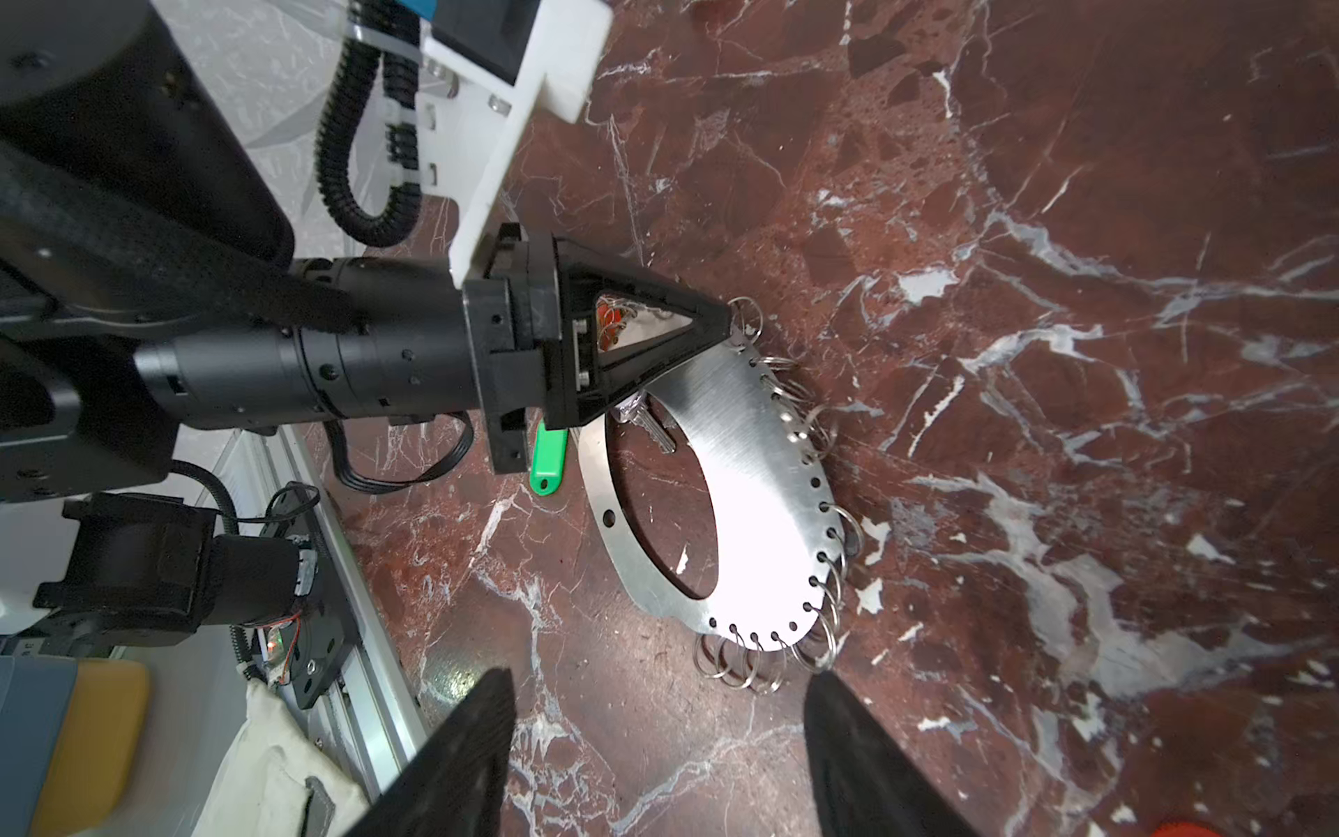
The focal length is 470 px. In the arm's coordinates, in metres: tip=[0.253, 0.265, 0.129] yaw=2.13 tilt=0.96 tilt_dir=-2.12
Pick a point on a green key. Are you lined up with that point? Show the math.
Green key: pixel (546, 461)
Where the gripper would land, going straight down: (807, 649)
Error right in the picture ≈ -0.140 m
Error up in the picture ≈ 0.093 m
Picture right, in the arm's axes = (cos(yaw), sin(yaw)) = (cos(2.13), sin(2.13)) = (-0.531, 0.848)
Picture up, in the arm's axes = (-sin(yaw), cos(yaw)) = (-0.848, -0.531)
Move = error right × picture right + error up × picture up = -0.140 × (-0.531, 0.848) + 0.093 × (-0.848, -0.531) = (-0.005, -0.168) m
Goal = tip + move = (0.253, 0.265) + (-0.005, -0.168) = (0.248, 0.097) m
Length of the move = √((-0.005)² + (-0.168)²) = 0.168 m
Lined up (within 0.02 m)? 0.168 ≥ 0.02, so no
